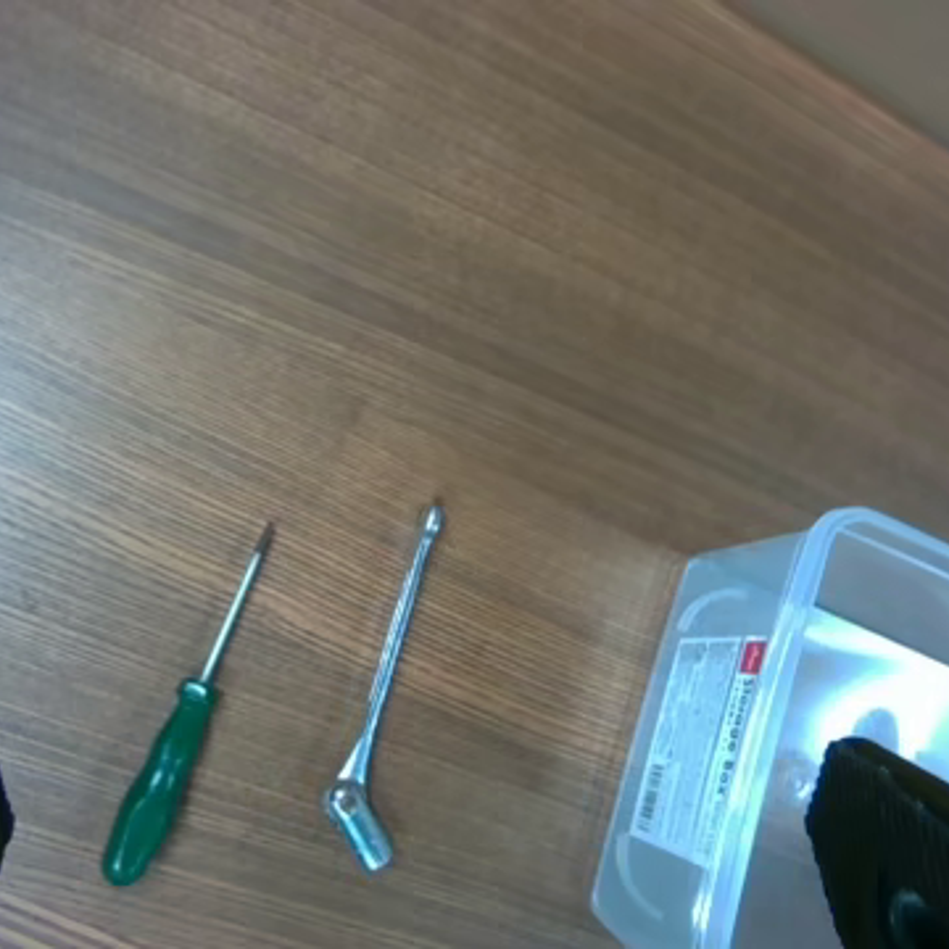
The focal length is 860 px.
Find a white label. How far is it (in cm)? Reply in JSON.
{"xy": [705, 707], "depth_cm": 31.8}
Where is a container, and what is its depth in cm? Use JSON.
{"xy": [850, 631], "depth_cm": 40.4}
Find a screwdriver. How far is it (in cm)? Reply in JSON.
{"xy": [146, 813], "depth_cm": 30.5}
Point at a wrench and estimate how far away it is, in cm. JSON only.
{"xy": [346, 805], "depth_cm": 32.8}
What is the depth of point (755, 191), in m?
0.43
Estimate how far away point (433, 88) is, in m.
0.39
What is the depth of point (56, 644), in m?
0.32
